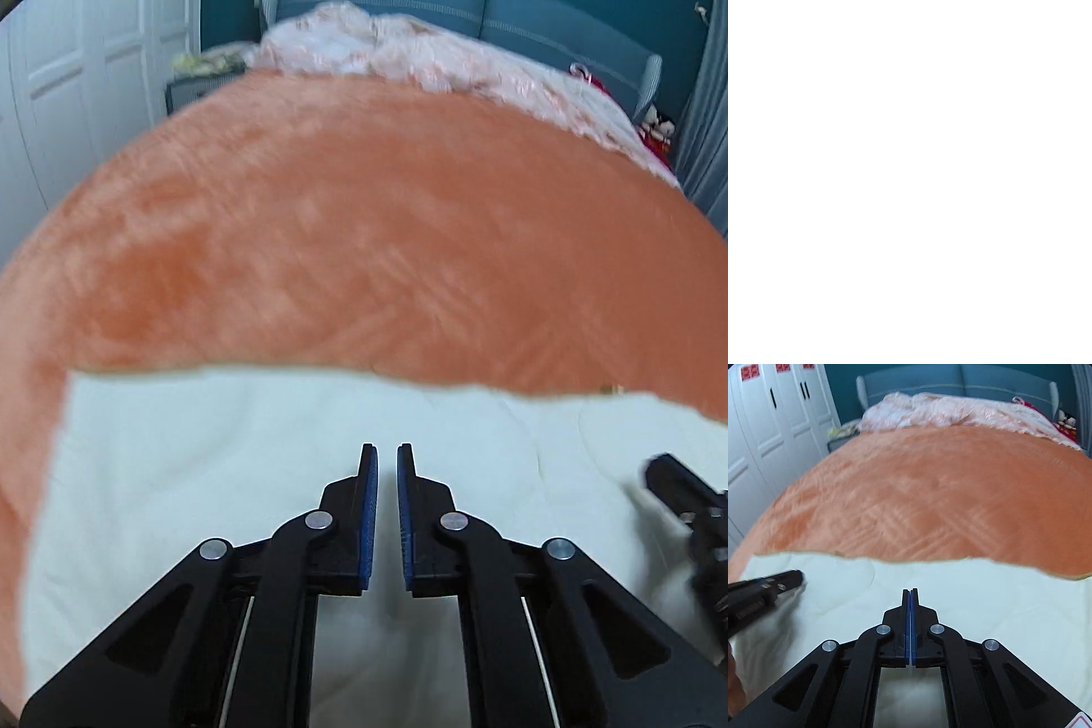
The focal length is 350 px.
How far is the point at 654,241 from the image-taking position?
1.416ft

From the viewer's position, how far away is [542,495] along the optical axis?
6.10 inches

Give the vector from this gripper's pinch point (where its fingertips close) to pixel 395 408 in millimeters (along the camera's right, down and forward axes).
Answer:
(8, -12, 49)

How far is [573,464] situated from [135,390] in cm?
27.0

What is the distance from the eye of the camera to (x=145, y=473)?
15.1 centimetres

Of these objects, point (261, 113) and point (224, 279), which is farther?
point (261, 113)

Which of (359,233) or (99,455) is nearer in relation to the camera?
(99,455)

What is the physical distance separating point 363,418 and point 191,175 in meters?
0.417

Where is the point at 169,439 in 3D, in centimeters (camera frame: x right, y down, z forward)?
(-10.6, 4.0, 16.3)

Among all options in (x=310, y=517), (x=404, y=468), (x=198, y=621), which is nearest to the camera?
(x=198, y=621)

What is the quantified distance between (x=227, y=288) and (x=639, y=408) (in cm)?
34.2

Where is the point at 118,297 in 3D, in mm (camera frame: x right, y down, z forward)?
(-218, -58, 246)

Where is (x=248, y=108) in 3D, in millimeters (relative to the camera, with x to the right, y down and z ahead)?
(-254, -540, 557)

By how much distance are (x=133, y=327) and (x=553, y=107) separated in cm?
137.1

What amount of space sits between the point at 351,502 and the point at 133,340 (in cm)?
23.3

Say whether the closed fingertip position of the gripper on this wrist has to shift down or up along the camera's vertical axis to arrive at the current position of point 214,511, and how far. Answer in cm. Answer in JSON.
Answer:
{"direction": "down", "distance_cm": 3.4}

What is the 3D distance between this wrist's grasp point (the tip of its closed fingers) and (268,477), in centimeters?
6.2

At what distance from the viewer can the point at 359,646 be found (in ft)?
0.355

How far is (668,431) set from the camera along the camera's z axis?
19.0 cm

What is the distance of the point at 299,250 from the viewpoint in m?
0.295

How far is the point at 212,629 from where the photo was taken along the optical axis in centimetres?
4.4

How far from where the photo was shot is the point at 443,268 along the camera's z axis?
29.7 centimetres

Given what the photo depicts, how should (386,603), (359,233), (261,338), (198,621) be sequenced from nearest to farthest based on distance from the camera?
1. (198,621)
2. (386,603)
3. (261,338)
4. (359,233)

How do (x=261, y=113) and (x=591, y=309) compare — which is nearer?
(x=591, y=309)

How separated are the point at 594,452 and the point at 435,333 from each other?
0.467ft

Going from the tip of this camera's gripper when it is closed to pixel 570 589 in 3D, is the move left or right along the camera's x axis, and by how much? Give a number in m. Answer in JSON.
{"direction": "right", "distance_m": 0.030}

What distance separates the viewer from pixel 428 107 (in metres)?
0.655
